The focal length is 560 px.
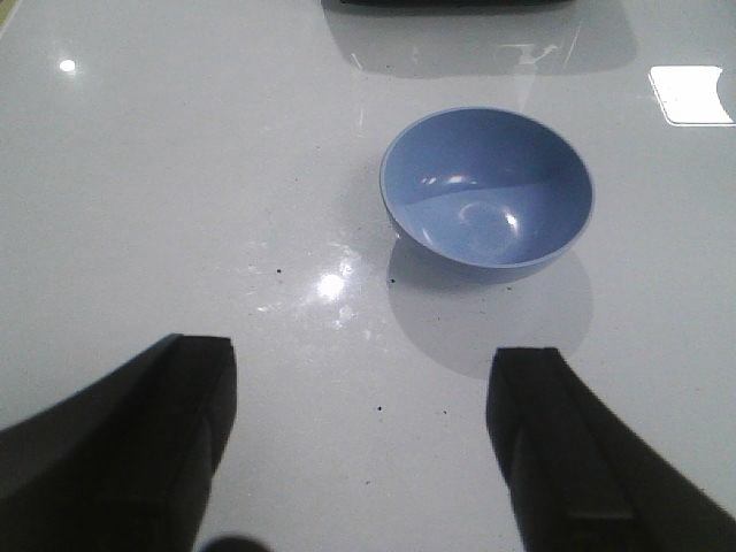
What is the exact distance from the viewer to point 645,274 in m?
0.384

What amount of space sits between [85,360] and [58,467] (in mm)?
314

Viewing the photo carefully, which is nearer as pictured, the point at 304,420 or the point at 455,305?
the point at 304,420

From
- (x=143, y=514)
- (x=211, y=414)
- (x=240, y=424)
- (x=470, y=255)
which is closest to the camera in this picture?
(x=143, y=514)

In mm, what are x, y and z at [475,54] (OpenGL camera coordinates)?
(98, 180, -520)

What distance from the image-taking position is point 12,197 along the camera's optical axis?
0.423 m

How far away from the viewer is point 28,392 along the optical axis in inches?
13.27

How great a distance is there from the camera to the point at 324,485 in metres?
0.307

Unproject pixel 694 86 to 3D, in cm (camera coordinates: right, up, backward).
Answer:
(28.2, 14.2, -49.4)

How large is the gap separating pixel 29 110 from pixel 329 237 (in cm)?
28.8

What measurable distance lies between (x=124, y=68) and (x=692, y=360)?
0.502 metres

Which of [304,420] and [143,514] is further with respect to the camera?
[304,420]

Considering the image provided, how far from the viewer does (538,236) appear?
1.248ft

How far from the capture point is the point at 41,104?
481 millimetres

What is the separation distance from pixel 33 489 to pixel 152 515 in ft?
0.048

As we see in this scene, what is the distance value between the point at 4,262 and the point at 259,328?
0.187 m

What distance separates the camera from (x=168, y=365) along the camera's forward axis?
3.98 inches

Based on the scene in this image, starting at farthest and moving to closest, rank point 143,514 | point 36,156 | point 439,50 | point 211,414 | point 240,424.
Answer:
point 439,50 → point 36,156 → point 240,424 → point 211,414 → point 143,514

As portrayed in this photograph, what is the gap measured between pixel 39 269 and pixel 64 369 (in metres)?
0.082

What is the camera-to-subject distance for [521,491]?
0.297 feet

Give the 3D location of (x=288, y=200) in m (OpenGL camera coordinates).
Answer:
(-0.060, 0.037, -0.421)

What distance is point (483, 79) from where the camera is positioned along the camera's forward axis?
0.500m

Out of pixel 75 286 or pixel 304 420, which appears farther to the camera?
pixel 75 286
